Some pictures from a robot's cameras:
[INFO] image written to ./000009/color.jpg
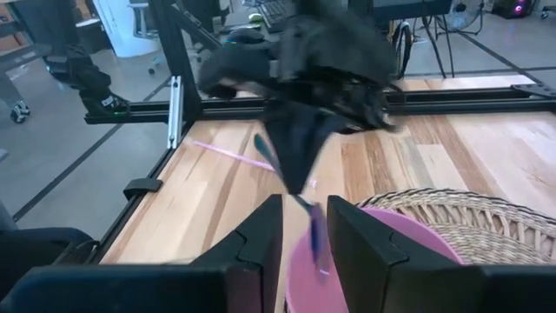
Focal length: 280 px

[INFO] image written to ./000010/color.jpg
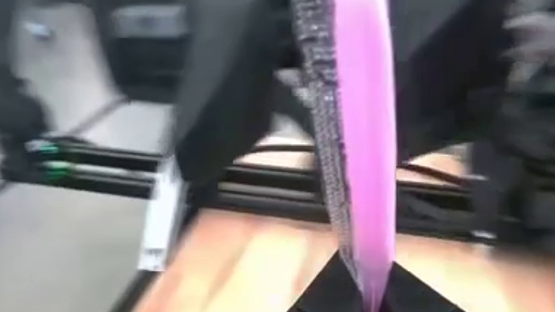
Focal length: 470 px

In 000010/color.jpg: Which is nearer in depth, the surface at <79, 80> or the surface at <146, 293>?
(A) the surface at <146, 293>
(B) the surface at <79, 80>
(A)
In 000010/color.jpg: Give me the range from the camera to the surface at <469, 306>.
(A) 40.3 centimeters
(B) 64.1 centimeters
(A)
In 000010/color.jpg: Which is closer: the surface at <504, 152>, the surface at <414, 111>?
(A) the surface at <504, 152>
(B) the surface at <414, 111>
(B)
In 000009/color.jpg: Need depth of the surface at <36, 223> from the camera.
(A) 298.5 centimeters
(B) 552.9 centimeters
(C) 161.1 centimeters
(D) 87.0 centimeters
(C)
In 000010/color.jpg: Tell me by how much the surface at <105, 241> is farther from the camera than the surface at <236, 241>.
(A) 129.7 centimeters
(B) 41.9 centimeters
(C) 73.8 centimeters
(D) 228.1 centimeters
(A)
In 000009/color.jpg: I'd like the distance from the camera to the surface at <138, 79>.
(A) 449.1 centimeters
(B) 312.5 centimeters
(B)
